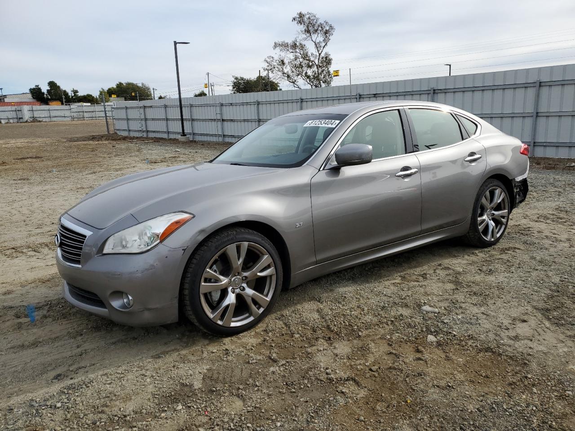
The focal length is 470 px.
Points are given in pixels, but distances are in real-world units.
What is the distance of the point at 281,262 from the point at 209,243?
68cm

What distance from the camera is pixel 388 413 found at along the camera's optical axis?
243 centimetres

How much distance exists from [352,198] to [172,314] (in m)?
1.66

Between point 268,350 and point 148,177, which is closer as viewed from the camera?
point 268,350

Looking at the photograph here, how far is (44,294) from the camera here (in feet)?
13.7

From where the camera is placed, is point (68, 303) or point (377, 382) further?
point (68, 303)

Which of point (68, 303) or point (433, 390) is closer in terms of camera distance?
point (433, 390)

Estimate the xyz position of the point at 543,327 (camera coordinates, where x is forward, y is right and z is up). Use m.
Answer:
(3.27, 1.80, -0.79)

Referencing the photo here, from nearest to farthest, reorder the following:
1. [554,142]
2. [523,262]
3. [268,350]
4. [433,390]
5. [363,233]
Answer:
[433,390], [268,350], [363,233], [523,262], [554,142]

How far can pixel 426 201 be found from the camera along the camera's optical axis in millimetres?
4262

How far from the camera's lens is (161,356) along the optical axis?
308 centimetres

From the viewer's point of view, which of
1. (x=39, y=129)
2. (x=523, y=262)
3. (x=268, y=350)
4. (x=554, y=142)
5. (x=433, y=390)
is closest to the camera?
(x=433, y=390)

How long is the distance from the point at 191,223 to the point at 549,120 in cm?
1217

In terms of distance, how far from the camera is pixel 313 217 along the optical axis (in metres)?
3.54

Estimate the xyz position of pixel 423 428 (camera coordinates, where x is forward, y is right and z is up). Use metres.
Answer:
(2.30, 0.68, -1.05)

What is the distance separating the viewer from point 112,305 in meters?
2.98

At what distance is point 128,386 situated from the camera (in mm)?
2750

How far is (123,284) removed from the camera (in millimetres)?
2895

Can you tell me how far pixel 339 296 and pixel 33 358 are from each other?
7.55ft

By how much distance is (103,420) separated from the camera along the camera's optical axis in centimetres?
245

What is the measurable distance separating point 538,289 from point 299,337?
2.14m

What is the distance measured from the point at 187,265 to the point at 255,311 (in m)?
0.62

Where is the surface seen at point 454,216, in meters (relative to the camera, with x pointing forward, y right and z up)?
(4.56, 1.63, -0.01)
